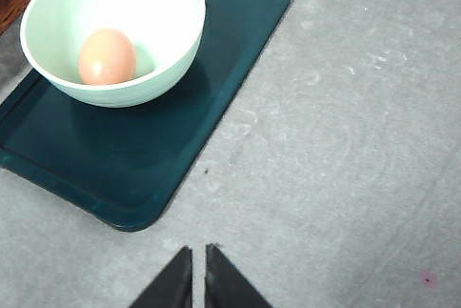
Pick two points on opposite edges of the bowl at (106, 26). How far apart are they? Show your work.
Actual size ≈ 12.8 cm
Opposite edges: (24, 13), (199, 42)
Size in the image = √((199 - 24)² + (42 - 13)²) = 177 px
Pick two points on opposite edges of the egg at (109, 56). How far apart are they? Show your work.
Actual size ≈ 4.1 cm
Opposite edges: (79, 56), (135, 56)
Size in the image = 135 - 79 = 56 px
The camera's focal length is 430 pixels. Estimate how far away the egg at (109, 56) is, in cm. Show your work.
Depth = focal length · actual size / size in the image = 430 · 4.1 / 56 = 31.5 cm
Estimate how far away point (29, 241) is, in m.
0.300
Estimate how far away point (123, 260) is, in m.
0.289
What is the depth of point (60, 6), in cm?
33.5
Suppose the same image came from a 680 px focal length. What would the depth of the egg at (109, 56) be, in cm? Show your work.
Depth = focal length · actual size / size in the image = 680 · 4.1 / 56 = 49.8 cm
